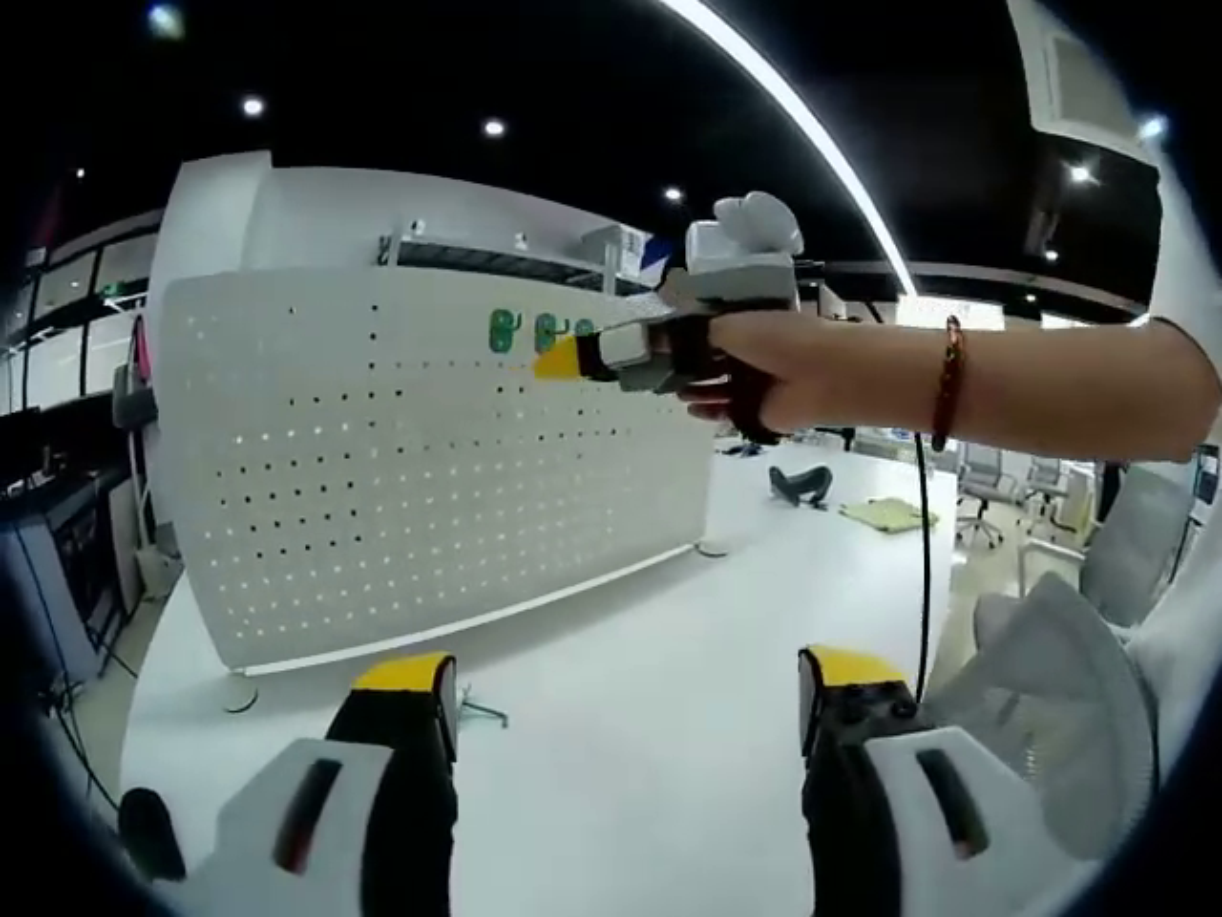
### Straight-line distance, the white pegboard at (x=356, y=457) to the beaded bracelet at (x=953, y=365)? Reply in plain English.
Between the white pegboard at (x=356, y=457) and the beaded bracelet at (x=953, y=365), the distance is 428 millimeters.

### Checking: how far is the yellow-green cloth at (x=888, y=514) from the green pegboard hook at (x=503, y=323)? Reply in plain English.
Straight-line distance, the yellow-green cloth at (x=888, y=514) to the green pegboard hook at (x=503, y=323): 917 millimeters.

